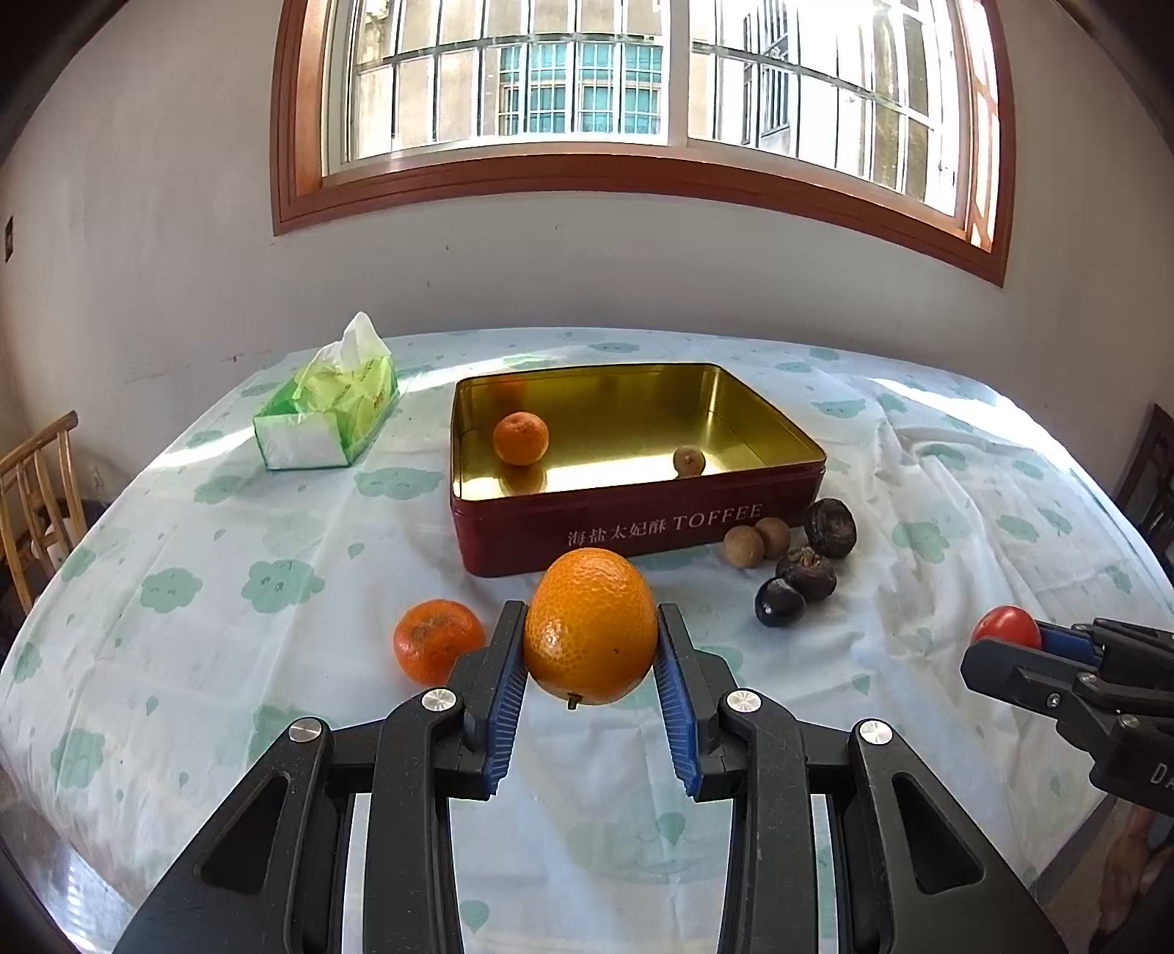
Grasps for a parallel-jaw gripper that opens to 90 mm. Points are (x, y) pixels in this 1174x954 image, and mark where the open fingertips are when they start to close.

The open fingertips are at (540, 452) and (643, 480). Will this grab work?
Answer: No

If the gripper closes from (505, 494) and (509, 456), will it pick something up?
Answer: No

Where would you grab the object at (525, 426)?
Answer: [[479, 447], [568, 455]]

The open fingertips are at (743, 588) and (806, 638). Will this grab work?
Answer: Yes

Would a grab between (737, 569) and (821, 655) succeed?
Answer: Yes

